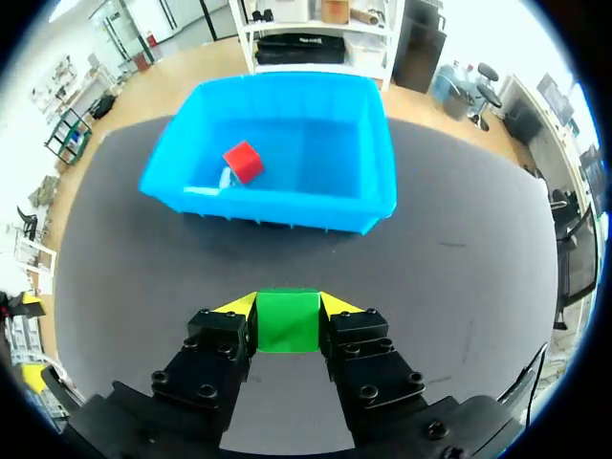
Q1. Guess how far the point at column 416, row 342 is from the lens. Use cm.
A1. 15.4 centimetres

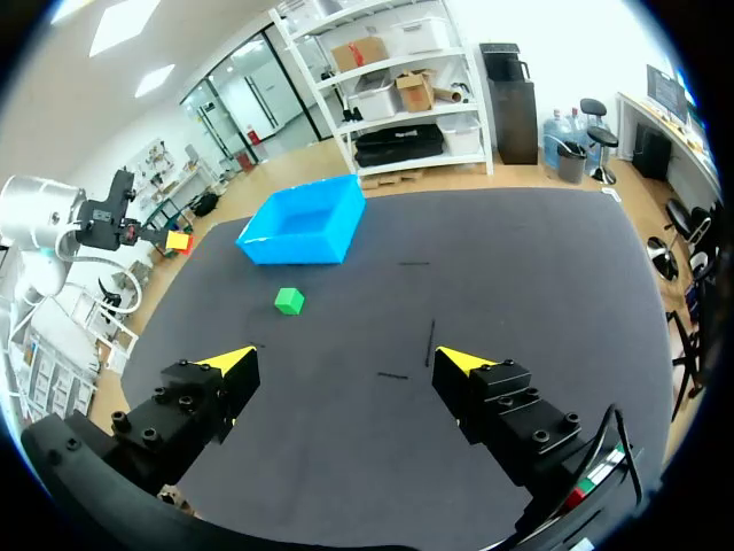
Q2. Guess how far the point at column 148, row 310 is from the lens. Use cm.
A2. 229.0 centimetres

